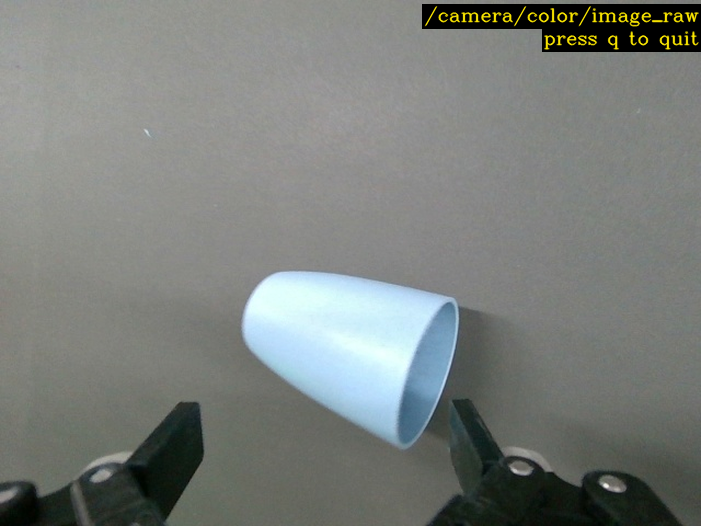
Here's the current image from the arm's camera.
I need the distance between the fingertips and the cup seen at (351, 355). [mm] About 37 mm
